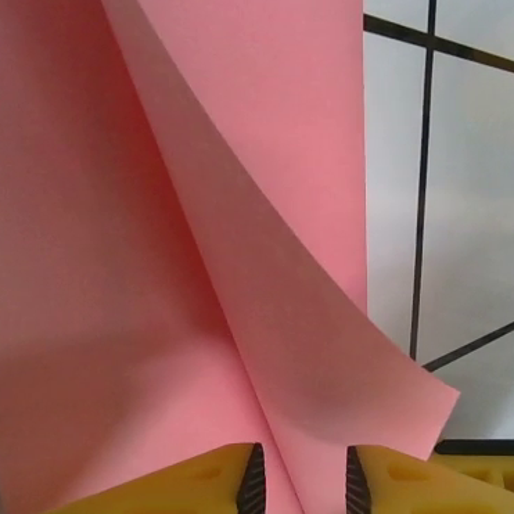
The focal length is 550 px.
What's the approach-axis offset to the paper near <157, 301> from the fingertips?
Roughly 20 mm.
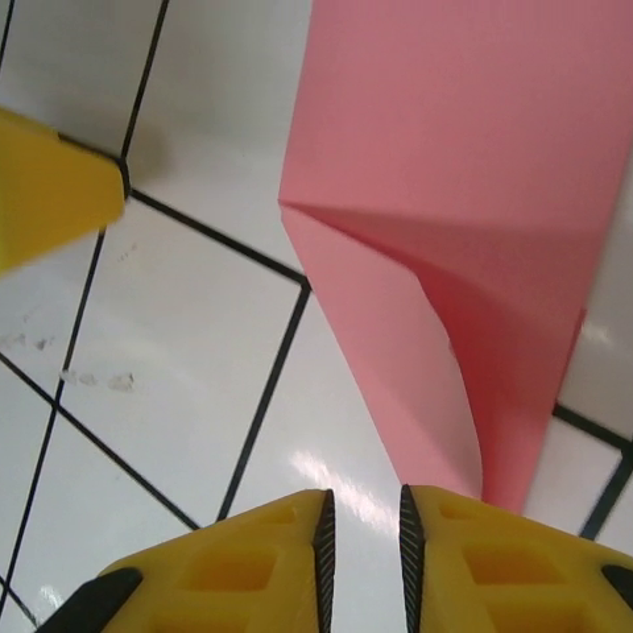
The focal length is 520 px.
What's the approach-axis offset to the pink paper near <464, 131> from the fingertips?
Roughly 78 mm.
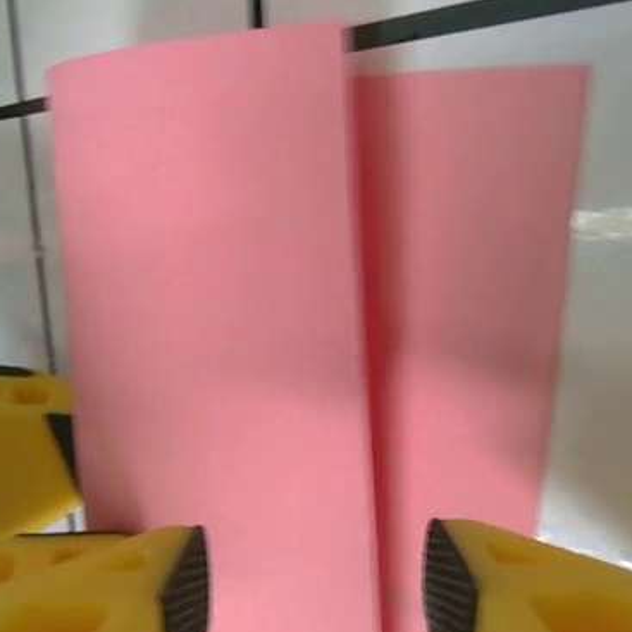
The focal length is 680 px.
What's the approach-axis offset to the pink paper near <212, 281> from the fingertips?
Roughly 46 mm.
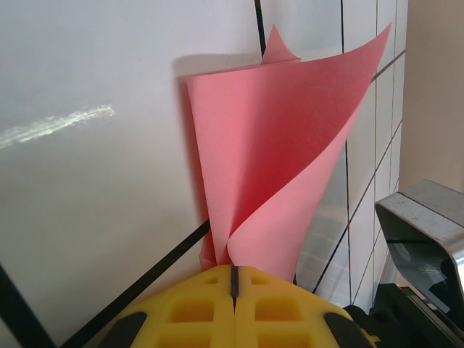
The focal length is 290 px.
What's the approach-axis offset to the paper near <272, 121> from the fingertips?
Roughly 29 mm.
